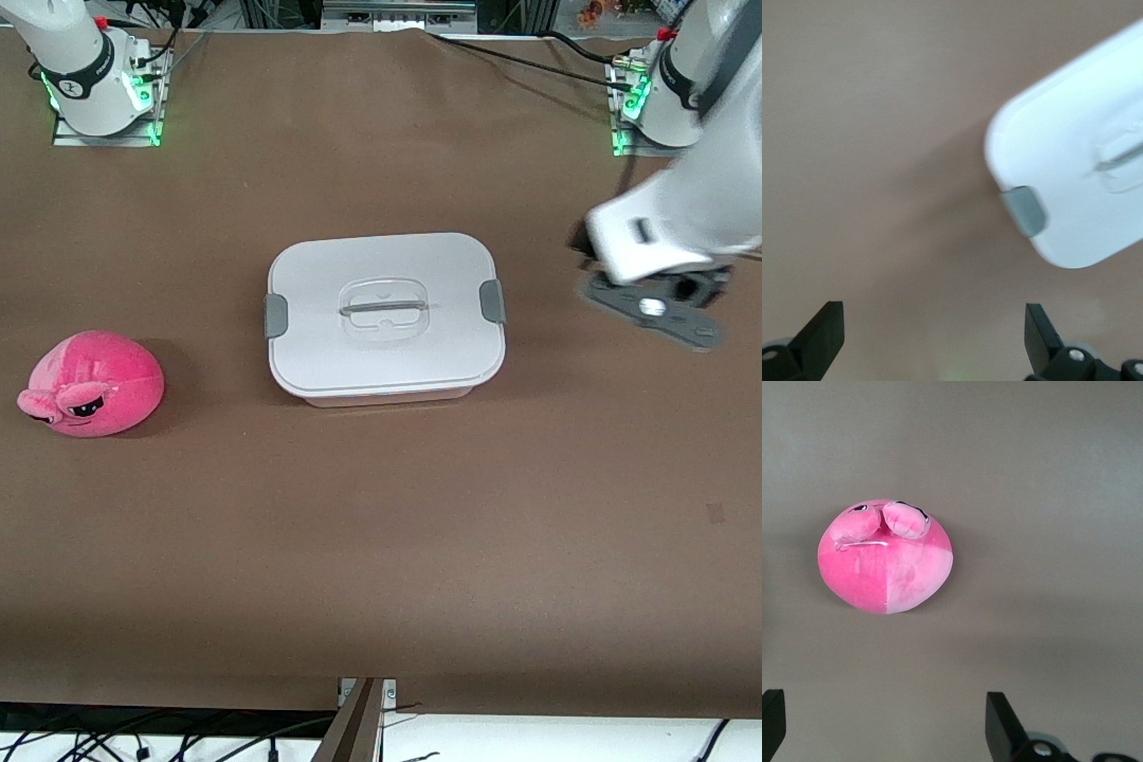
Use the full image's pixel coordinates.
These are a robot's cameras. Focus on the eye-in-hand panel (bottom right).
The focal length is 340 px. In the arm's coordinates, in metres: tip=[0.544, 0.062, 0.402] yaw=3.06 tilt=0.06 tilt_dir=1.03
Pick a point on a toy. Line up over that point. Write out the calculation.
Toy: at (885, 566)
Where the gripper would land: (906, 589)
Offset right in the image ≈ -0.025 m
Offset up in the image ≈ 0.030 m
Image right, in the arm's axes = (cos(yaw), sin(yaw)) = (cos(3.06), sin(3.06)) = (-0.997, 0.082)
Image up, in the arm's axes = (-sin(yaw), cos(yaw)) = (-0.082, -0.997)
Move = offset right × image right + offset up × image up = -0.025 × (-0.997, 0.082) + 0.030 × (-0.082, -0.997) = (0.022, -0.032) m
Goal = tip + move = (0.544, 0.062) + (0.022, -0.032) = (0.566, 0.030) m
Distance to move = √(0.022² + (-0.032)²) = 0.039 m
Lined up before the move (within 0.02 m)? 0.039 ≥ 0.02, so no
